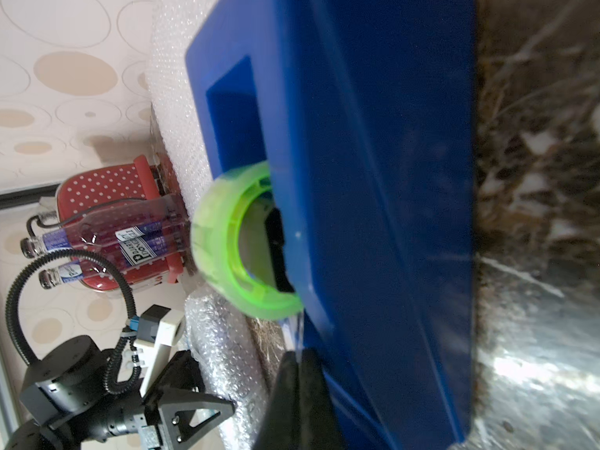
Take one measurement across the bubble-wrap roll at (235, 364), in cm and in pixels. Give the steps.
True size ≈ 6.5 cm
Edges: (202, 375), (257, 357)
Size in pixels = √((257 - 202)² + (375 - 357)²) = 58 px
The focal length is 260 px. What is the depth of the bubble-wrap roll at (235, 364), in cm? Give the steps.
Depth = focal length · true size / size in pixels = 260 · 6.5 / 58 = 29.1 cm
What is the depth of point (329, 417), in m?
0.064
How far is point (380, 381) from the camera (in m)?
0.072
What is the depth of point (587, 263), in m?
0.070
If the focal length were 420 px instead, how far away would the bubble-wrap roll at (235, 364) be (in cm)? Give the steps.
Depth = focal length · true size / size in pixels = 420 · 6.5 / 58 = 47.1 cm
